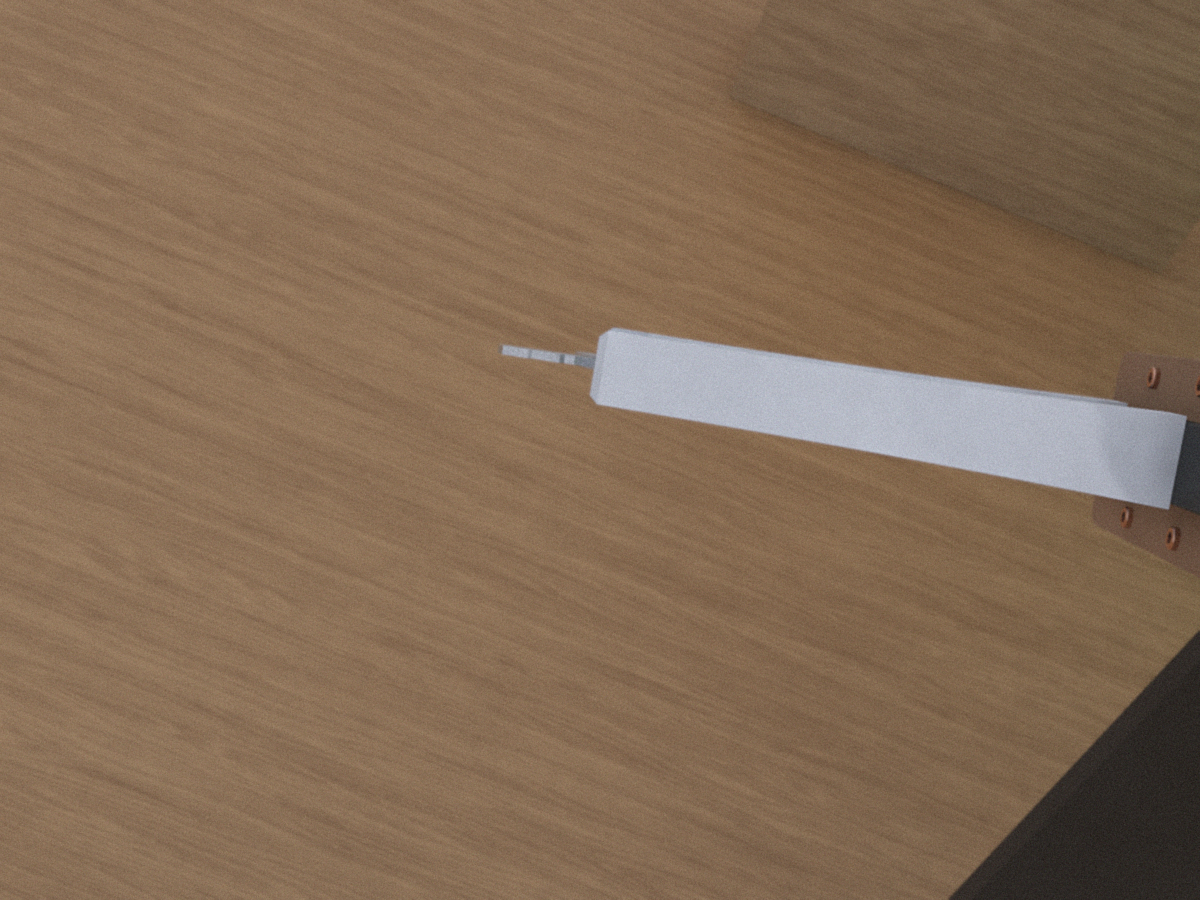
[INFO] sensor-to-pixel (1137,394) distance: 39 centimetres
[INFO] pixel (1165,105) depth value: 218 centimetres
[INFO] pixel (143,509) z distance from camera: 164 centimetres
